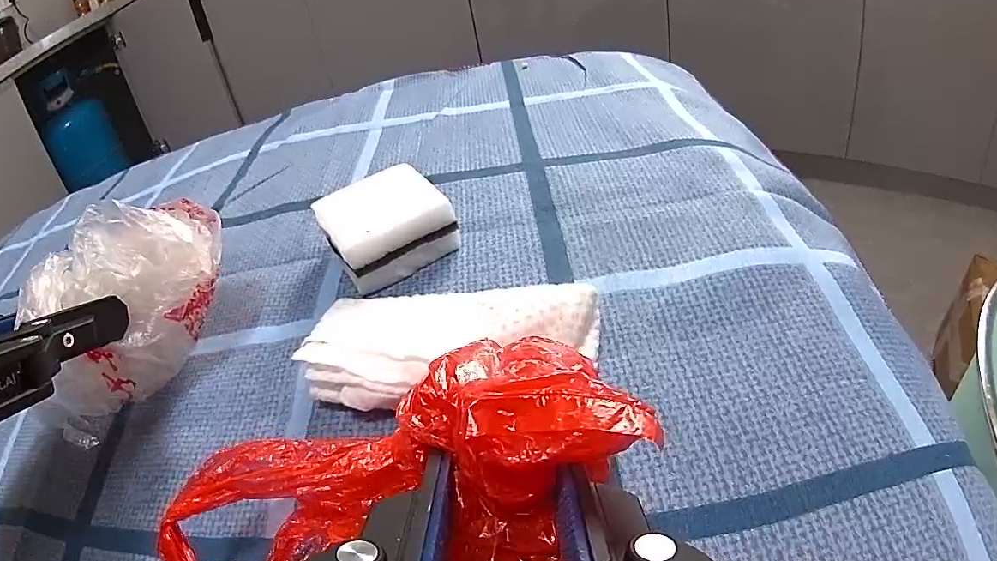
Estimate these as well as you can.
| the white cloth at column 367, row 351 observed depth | 18.3 cm |
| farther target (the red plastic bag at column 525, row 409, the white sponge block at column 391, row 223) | the white sponge block |
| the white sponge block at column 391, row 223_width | 5.4 cm |
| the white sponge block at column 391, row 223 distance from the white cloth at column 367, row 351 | 6.5 cm |
